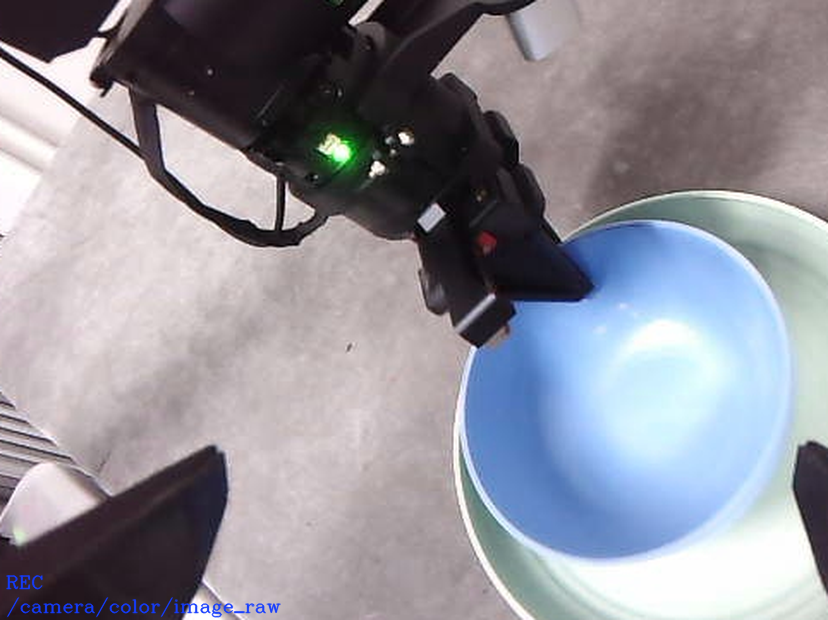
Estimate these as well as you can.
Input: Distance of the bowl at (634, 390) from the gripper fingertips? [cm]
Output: 22.9 cm in a straight line.
